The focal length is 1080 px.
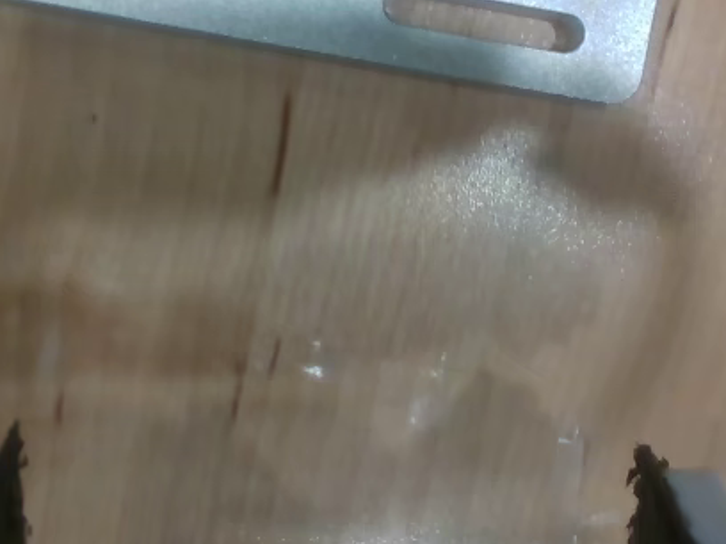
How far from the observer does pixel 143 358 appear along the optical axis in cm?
17.4

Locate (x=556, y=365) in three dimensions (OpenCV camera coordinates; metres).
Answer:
(0.032, 0.015, 0.181)

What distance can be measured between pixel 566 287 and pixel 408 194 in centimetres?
3.0

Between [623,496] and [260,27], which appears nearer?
[260,27]

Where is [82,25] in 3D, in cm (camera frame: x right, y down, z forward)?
(-4.3, -3.8, 16.4)

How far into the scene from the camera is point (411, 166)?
6.82 inches

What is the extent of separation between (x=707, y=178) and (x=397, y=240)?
52 mm

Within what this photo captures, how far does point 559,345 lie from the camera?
18.1cm

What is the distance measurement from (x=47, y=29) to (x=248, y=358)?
0.061m

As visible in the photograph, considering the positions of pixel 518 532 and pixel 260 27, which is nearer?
pixel 260 27

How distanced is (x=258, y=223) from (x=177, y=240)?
0.013 meters

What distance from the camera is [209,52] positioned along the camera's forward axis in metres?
0.167

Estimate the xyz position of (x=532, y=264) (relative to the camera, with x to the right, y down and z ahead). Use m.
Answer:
(0.028, -0.001, 0.178)

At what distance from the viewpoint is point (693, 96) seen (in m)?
0.176

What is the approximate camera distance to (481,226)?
0.176m

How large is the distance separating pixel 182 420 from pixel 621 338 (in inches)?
2.89

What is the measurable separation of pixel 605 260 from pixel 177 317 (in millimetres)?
70

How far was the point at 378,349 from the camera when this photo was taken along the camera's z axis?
178 mm

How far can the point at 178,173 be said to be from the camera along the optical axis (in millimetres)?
170

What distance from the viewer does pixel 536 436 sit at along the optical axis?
183 mm
